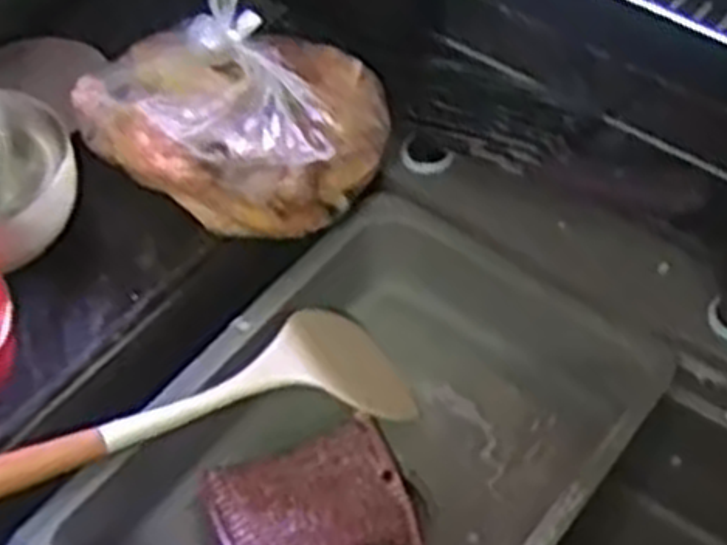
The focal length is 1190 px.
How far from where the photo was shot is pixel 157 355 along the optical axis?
2.606 ft

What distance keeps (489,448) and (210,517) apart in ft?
0.611

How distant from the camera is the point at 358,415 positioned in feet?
2.685

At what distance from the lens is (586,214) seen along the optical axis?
800 millimetres

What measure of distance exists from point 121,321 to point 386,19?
31.9 cm

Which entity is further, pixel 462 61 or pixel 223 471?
pixel 462 61

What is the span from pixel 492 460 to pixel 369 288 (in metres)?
0.160

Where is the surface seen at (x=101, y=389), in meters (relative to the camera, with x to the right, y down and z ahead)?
(-0.161, 0.072, 0.765)

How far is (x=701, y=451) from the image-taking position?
841 millimetres

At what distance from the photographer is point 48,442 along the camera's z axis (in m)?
0.709

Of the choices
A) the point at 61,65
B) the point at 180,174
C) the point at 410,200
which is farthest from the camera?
the point at 61,65

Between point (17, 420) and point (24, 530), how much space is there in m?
0.064

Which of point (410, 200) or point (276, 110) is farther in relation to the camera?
point (410, 200)

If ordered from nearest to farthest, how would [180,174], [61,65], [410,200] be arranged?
[180,174] < [410,200] < [61,65]

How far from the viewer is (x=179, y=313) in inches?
31.44

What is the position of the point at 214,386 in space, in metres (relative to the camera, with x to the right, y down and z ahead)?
(-0.092, 0.070, 0.761)

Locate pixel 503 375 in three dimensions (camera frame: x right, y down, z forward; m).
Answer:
(0.101, 0.075, 0.863)

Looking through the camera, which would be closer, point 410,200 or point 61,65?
point 410,200

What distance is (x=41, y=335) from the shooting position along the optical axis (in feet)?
2.539

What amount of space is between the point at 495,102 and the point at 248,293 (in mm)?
239

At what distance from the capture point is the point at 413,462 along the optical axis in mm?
825

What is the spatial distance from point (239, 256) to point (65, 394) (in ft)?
0.466

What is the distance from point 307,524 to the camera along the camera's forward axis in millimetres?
777
